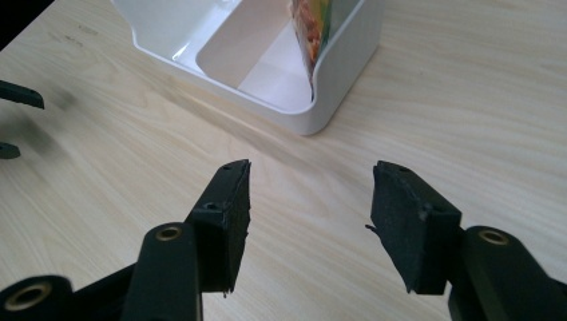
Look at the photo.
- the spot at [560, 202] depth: 7.5 in
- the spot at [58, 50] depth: 16.7 in
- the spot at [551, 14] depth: 9.7 in
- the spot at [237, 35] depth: 10.5 in
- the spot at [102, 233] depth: 10.8 in
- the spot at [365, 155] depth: 9.3 in
